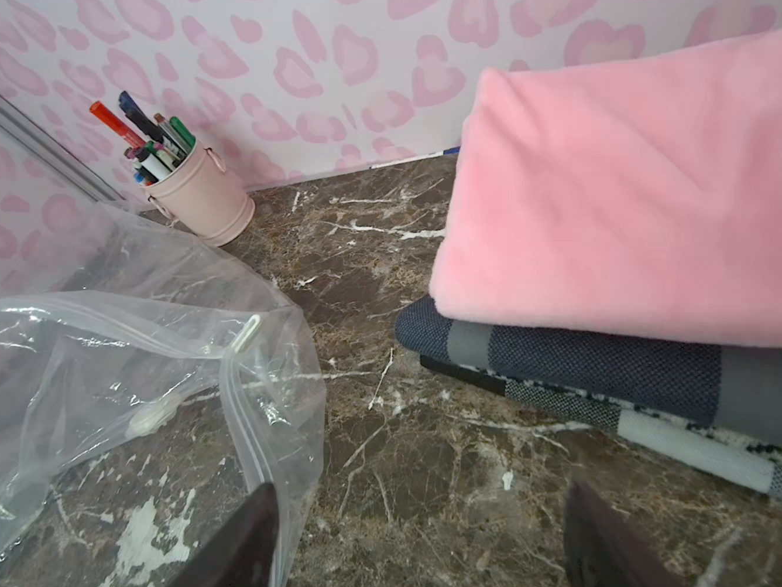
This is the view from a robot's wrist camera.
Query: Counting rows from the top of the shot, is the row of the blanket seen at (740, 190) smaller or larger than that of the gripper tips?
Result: Smaller.
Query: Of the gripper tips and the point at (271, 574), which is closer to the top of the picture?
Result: The gripper tips.
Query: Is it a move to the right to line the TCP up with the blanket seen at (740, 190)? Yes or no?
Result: Yes.
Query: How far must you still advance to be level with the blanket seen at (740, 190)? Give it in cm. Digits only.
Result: 13.2
